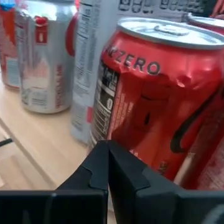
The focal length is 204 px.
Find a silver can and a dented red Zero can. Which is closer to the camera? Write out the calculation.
Silver can: at (42, 59), depth ≈ 19.7 cm
Dented red Zero can: at (160, 93), depth ≈ 9.9 cm
Depths: 9.9 < 19.7
Answer: dented red Zero can
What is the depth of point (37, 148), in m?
0.19
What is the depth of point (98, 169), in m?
0.07
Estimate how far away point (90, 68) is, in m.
0.16
